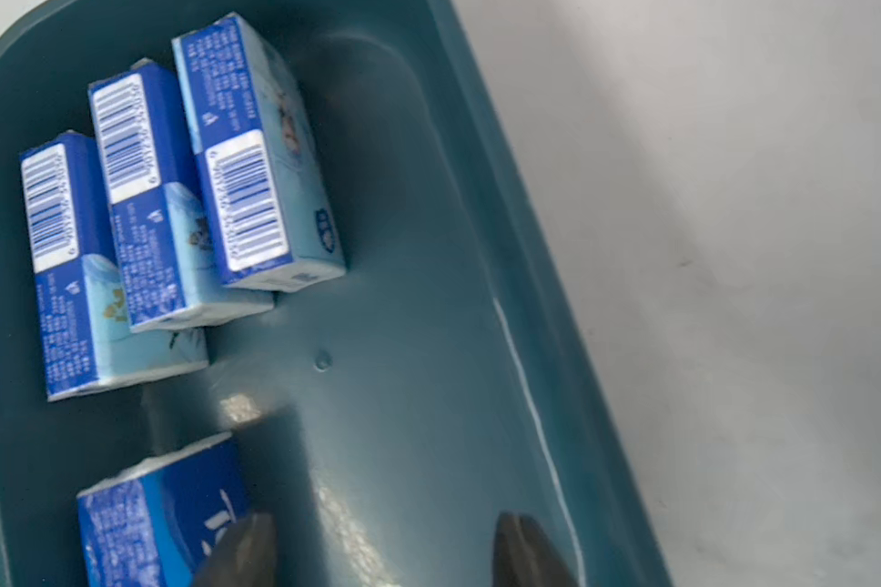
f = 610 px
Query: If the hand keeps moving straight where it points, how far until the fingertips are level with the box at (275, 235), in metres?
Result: Around 0.087 m forward.
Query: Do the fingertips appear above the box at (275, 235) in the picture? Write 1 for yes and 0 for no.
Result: 0.
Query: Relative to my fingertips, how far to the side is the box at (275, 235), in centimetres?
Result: Best guess: 3.2 cm left.
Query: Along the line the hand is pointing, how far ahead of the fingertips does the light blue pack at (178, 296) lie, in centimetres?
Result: 8.4 cm more.
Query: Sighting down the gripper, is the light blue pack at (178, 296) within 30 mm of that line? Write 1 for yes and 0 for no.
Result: 0
